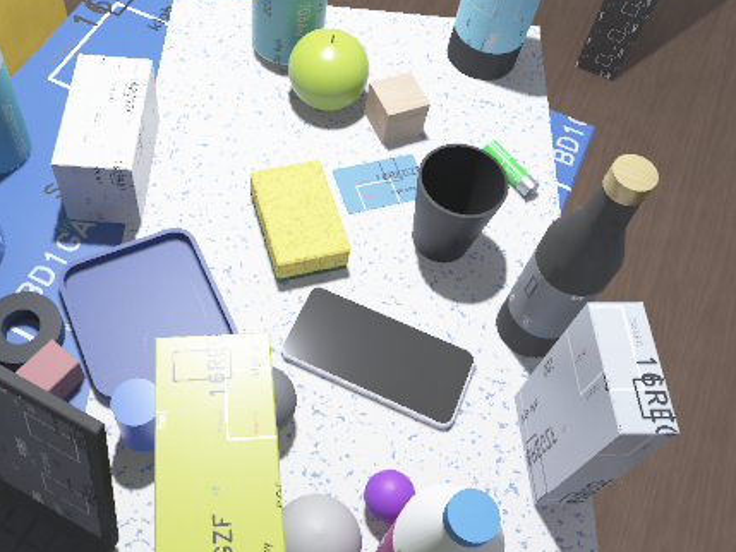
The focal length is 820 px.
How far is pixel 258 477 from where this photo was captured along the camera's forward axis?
14.75 inches

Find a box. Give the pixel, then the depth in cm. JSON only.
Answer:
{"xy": [594, 405], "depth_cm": 55.7}

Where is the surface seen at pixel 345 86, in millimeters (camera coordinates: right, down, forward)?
(-22, -184, 796)

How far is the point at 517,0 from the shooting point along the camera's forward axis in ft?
2.62

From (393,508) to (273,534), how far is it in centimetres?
26.9

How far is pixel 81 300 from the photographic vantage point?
2.298ft

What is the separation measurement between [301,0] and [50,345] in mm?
402

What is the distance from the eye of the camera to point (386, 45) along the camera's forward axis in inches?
35.55

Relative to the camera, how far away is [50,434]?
0.48 meters

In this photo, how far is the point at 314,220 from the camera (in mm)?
738

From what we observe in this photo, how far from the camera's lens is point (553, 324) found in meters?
0.68

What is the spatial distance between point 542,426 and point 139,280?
0.36 m

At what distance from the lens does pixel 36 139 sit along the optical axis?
78.2 centimetres

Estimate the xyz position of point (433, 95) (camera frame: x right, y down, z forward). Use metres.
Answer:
(0.069, -0.192, 0.875)
